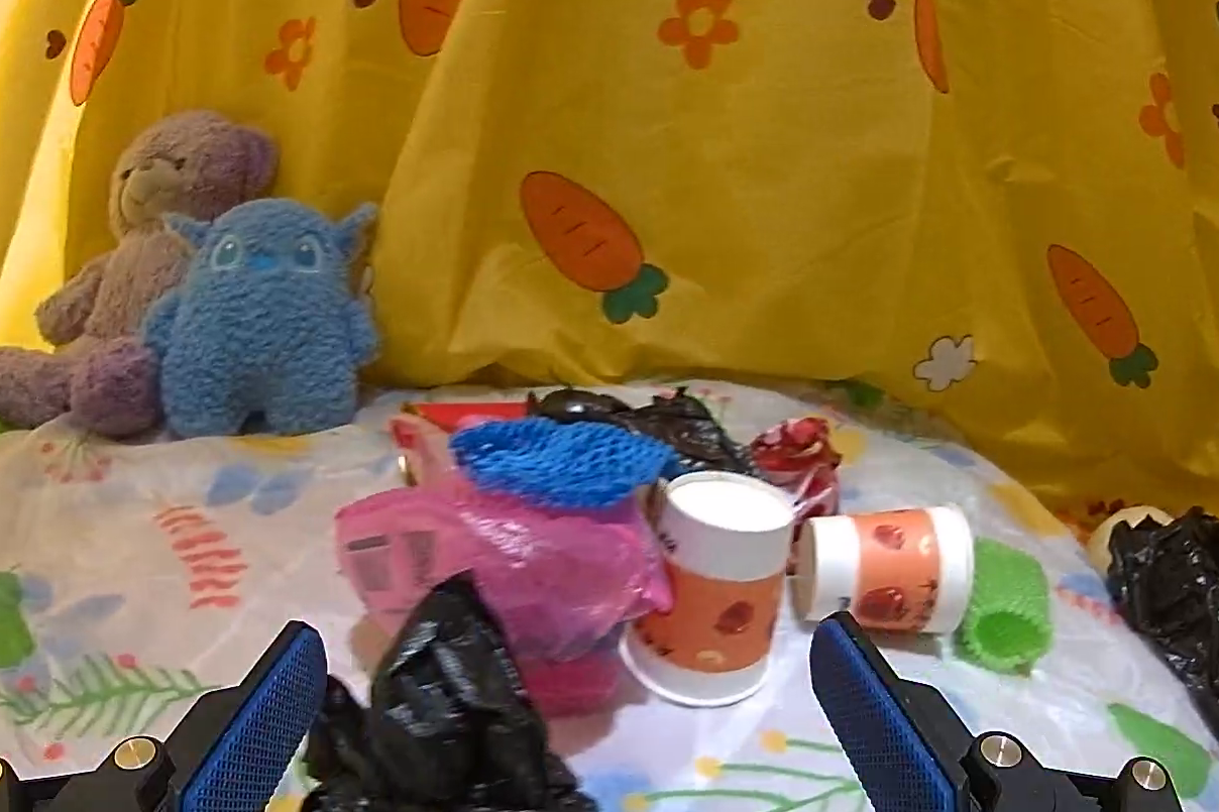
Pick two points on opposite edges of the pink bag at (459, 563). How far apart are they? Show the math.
Physical size ≈ 11.8 cm
Endpoints: (336, 545), (670, 594)
Size in the image = √((670 − 336)² + (594 − 545)²) = 338 px
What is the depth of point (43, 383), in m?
0.39
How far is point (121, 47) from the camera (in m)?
0.43
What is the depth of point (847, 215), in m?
0.43
